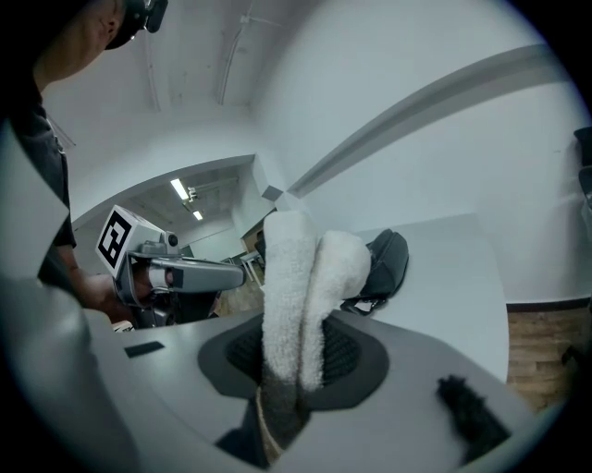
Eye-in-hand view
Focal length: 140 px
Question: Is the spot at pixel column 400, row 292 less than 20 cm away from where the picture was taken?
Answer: no

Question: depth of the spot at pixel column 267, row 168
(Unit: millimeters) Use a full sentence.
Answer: The spot at pixel column 267, row 168 sits 1673 mm from the camera.

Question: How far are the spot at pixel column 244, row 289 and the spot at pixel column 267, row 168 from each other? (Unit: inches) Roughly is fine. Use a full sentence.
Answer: In the real scene, the spot at pixel column 244, row 289 and the spot at pixel column 267, row 168 are separated by 112 in, point to point.

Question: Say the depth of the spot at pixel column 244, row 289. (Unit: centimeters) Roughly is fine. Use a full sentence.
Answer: From where the picture was taken, the spot at pixel column 244, row 289 is about 324 cm away.

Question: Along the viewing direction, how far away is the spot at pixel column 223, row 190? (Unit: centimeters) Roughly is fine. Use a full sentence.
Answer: The spot at pixel column 223, row 190 lies at roughly 420 cm from the camera.

